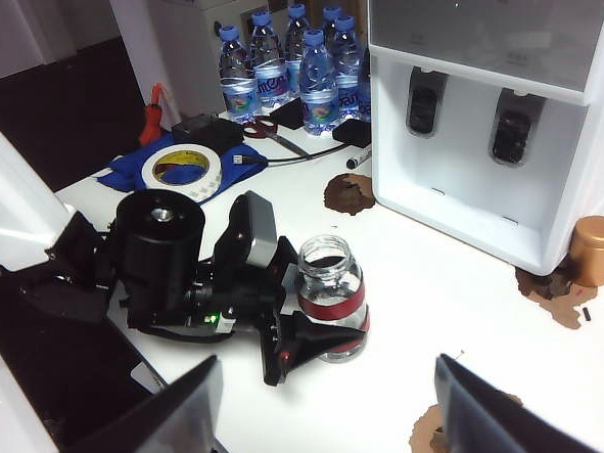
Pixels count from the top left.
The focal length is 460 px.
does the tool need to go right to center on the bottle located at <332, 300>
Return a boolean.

True

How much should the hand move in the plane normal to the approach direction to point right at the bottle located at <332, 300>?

Shift 1.5 centimeters right and 17.3 centimeters down.

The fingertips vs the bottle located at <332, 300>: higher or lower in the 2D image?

In the 2D image, the fingertips appear lower than the bottle located at <332, 300>.

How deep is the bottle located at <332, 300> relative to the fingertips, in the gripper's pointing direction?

Looks like 25.9 centimeters.

